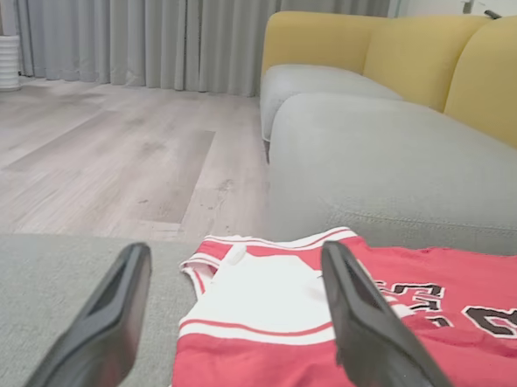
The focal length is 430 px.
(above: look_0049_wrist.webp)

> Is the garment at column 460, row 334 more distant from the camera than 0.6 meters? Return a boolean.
false
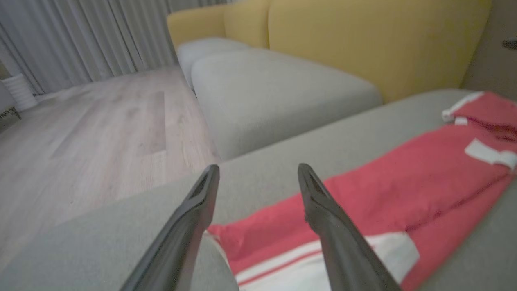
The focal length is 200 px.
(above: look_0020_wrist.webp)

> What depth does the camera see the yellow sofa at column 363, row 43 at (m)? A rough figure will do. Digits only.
0.76
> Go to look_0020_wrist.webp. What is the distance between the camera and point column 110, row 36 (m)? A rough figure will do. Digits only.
2.72
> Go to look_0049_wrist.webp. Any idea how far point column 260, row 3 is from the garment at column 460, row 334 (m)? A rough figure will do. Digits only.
3.55
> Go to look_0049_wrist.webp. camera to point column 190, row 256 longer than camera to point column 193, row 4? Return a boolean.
false
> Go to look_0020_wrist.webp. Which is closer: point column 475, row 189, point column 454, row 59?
point column 475, row 189
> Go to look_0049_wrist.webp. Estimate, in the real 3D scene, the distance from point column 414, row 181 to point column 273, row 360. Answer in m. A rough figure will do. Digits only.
0.54
